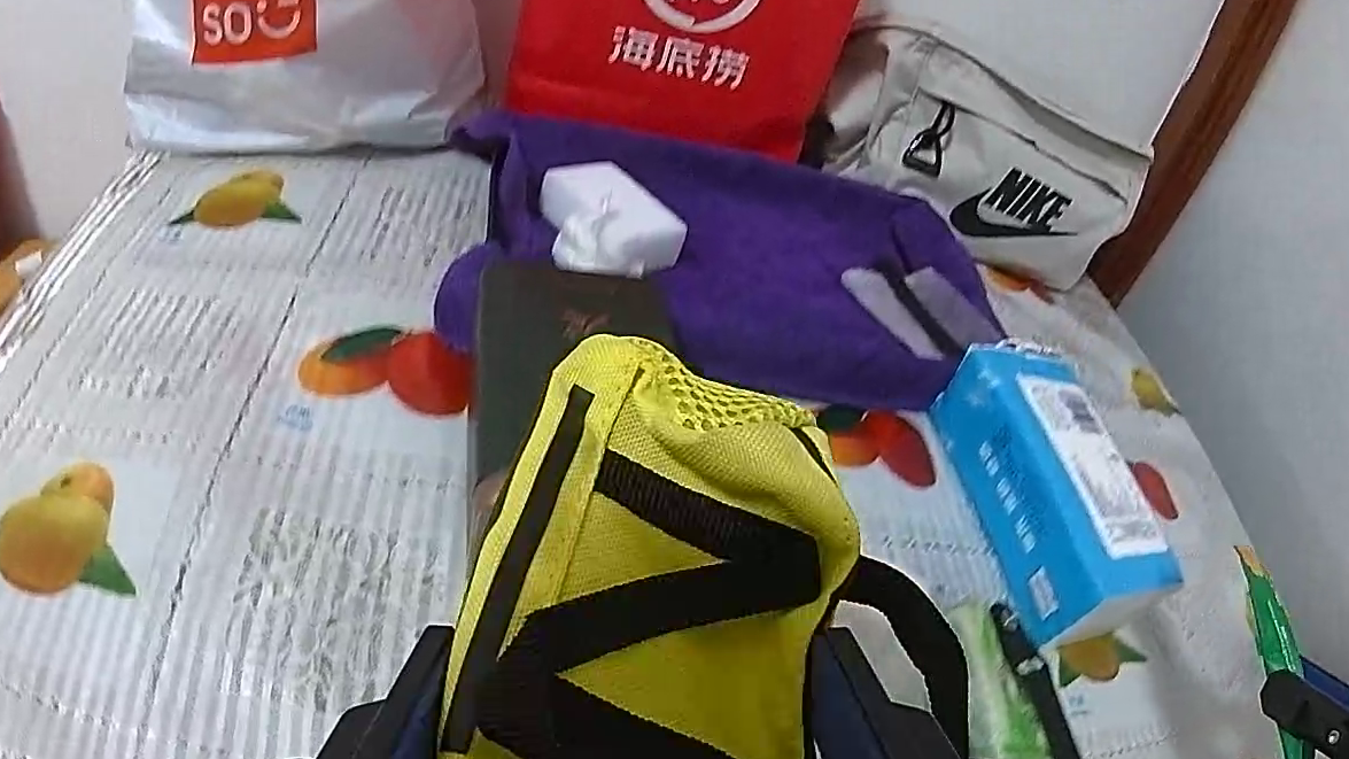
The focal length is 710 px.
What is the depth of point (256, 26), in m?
0.306
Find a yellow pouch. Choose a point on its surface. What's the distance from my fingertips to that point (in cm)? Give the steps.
Where the fingertips would meet: at (635, 645), depth ≈ 13.1 cm
Yellow pouch: at (671, 547), depth ≈ 10.0 cm
Forward = object depth - fingertip depth = 10.0 - 13.1 = -3.1 cm
Right of the fingertips ≈ 0.5 cm
Down from the fingertips ≈ -2.3 cm
Distance = √(forward² + right² + down²) = √((-3.1)² + 0.5² + (-2.3)²) = 3.9 cm
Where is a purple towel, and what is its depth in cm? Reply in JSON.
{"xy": [798, 231], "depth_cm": 48.4}
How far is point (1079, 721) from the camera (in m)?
0.279
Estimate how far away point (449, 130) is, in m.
0.433
